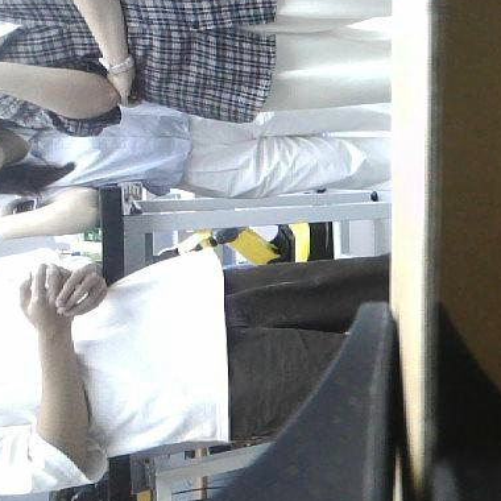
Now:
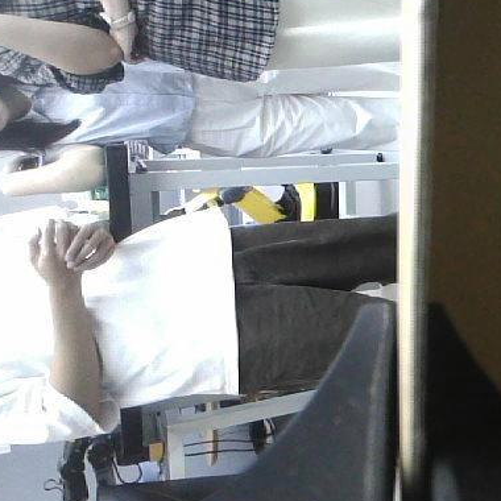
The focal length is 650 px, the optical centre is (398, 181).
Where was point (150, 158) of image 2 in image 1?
[144, 199]
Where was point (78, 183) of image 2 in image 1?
[71, 226]
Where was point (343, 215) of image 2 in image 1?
[337, 255]
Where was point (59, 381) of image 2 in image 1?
[46, 429]
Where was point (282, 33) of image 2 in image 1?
[278, 76]
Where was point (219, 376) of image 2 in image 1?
[210, 422]
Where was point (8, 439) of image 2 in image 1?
out of view
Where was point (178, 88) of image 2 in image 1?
[175, 131]
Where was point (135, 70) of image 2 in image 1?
[132, 113]
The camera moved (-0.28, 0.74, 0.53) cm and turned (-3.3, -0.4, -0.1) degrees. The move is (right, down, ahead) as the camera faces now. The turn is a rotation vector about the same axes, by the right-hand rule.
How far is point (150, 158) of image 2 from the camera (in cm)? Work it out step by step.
In image 1: (144, 199)
Lens distortion: small
With the camera's turn undone = (144, 199) rotated by (3.3, 0.4, 0.1) degrees = (149, 161)
Shift in y = 161 - 158 = 3 px, too small to triangulate
Depth by eye ~ 157.7 cm
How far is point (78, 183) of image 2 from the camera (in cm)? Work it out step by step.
In image 1: (71, 226)
Lens distortion: small
With the camera's turn undone = (71, 226) rotated by (3.3, 0.4, 0.1) degrees = (77, 188)
Shift in y = 188 - 183 = 5 px, too small to triangulate
Depth by eye ~ 148.4 cm
